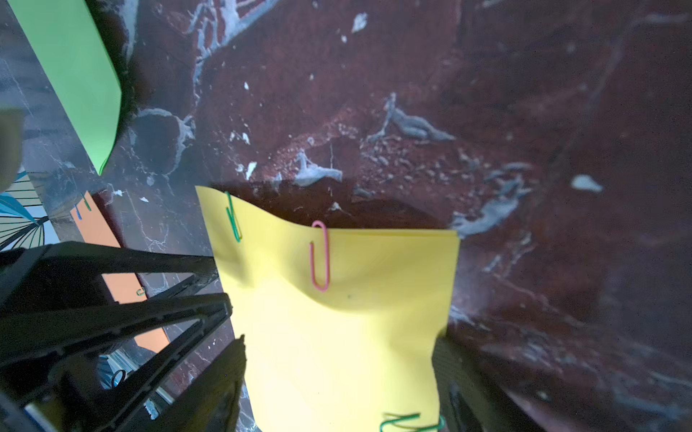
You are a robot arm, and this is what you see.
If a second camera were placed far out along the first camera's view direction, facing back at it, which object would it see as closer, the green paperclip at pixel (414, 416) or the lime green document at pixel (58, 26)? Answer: The lime green document.
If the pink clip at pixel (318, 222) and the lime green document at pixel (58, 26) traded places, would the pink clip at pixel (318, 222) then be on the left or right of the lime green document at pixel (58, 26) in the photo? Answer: Left.
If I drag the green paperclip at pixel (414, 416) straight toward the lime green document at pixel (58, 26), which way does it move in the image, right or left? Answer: Left.
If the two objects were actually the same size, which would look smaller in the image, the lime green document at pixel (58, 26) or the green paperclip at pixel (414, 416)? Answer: The lime green document.
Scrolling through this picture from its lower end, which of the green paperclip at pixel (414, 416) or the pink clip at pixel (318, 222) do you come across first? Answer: The green paperclip.
